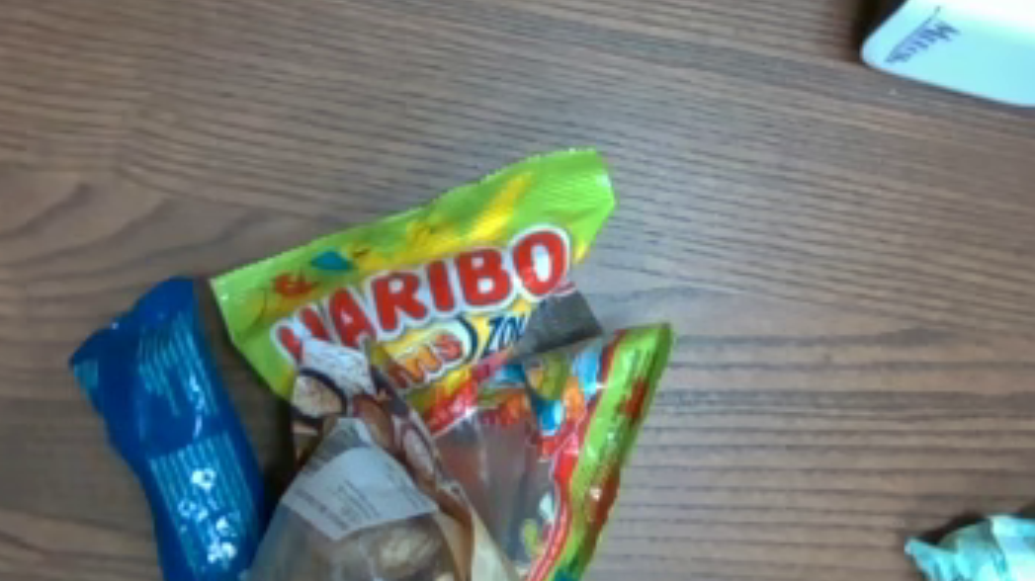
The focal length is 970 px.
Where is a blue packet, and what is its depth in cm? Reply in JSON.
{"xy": [140, 360], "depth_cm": 30.3}
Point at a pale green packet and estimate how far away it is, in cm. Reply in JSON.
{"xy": [1024, 576], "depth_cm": 36.6}
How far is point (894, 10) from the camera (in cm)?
33.9
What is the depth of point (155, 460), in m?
0.310
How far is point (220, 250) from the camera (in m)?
0.352
